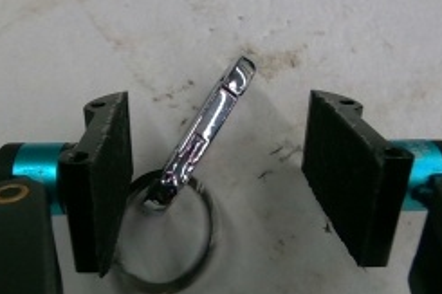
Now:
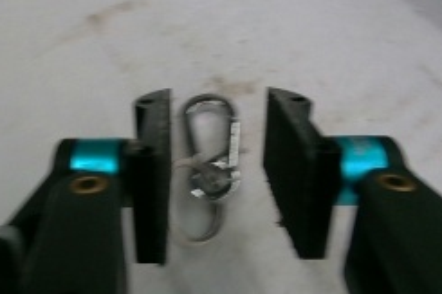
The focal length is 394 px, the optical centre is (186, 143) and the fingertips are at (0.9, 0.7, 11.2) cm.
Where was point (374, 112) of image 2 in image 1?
out of view
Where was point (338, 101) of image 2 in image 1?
[414, 68]
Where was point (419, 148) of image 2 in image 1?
out of view
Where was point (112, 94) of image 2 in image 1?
[106, 81]
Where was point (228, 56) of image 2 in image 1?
[255, 18]
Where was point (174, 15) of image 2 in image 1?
out of view
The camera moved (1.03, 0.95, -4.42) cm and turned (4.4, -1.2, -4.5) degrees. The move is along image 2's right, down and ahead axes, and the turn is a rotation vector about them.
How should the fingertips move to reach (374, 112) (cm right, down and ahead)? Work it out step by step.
Match in image 1: out of view, so can't triangulate
Estimated depth ≈ 16.1 cm
Right of the camera = (x - centre x) * depth / focal length = (374 - 186) * 16.1 / 394 = 7.7 cm
Down from the camera = (y - centre y) * depth / focal length = (112 - 143) * 16.1 / 394 = -1.3 cm
From the fingertips = (right, down, depth) - fingertips = (7.7, -1.3, 16.1) - (0.9, 0.7, 11.2) = (6.8, -2.0, 4.9) cm
Is that point where the fingertips would close? no
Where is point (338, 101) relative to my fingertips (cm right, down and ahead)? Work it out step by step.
Match in image 1: (414, 68)
Lens distortion: small
Without the rotation = (414, 68) rotated by (-4.4, 1.2, 4.5) degrees = (427, 117)
Parallax in x = 427 - 338 = 89 px
Pixels from centre = 427 - 186 = 241 px
Depth = (focal length * move right - pixels from centre * move ahead) / parallax = (394 * 1.03 - 241 * (-4.42)) / 89 = (405.82 - (-1065.22)) / 89 = 1471.04 / 89 = 16.5 cm
Right of the camera = (x - centre x) * depth / focal length = (338 - 186) * 16.5 / 394 = 6.4 cm
Down from the camera = (y - centre y) * depth / focal length = (101 - 143) * 16.5 / 394 = -1.8 cm
From the fingertips = (right, down, depth) - fingertips = (6.4, -1.8, 16.5) - (0.9, 0.7, 11.2) = (5.5, -2.5, 5.3) cm
Is that point where the fingertips would close? no
